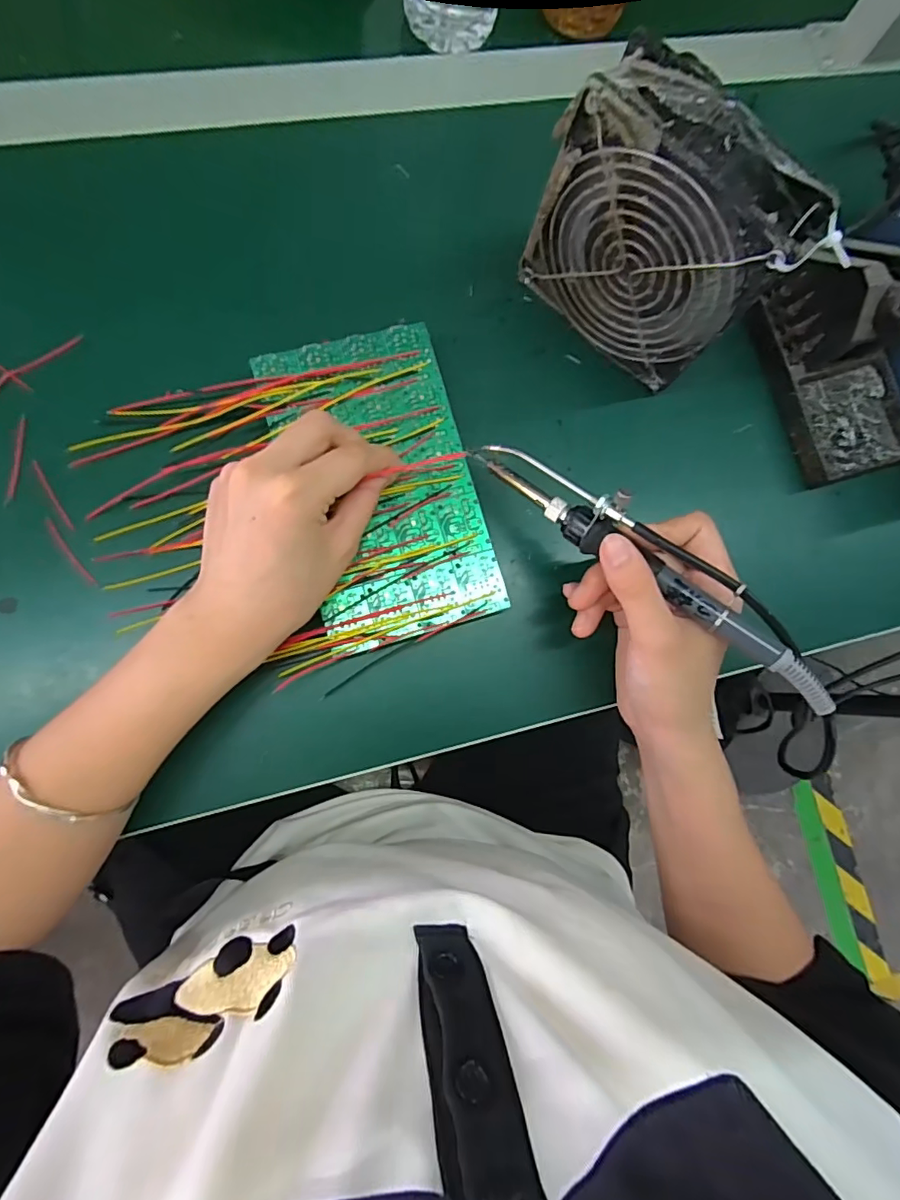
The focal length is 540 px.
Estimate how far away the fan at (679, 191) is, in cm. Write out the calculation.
Edges: (628, 42), (841, 258)
Real size ~ 16.2 cm
Size in the image = sqrt((841 - 628)**2 + (258 - 42)**2) = 303 px
Distance from the camera = focal length * real size / size in the image = 540 * 16.2 / 303 = 28.9 cm
